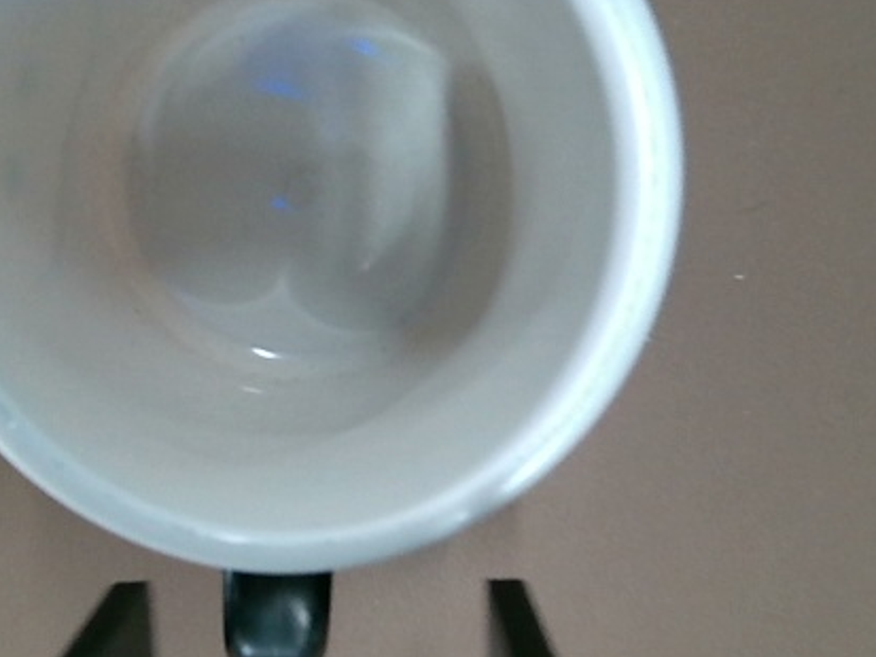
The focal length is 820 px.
[INFO] fingertips to the mug at column 274, row 183 along approach axis (cm): 2.4
[INFO] the mug at column 274, row 183 vertical offset from gripper line, end-effector frame (cm; use signs: + is up): 8.6
[INFO] L/R of the mug at column 274, row 183 w.r.t. gripper: left
